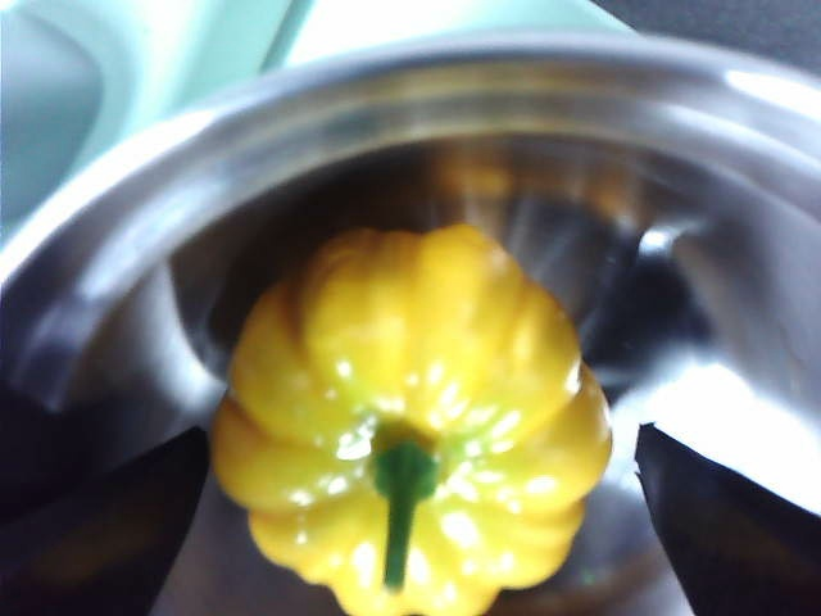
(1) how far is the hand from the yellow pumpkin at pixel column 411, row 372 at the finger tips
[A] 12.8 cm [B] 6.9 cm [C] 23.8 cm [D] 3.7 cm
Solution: D
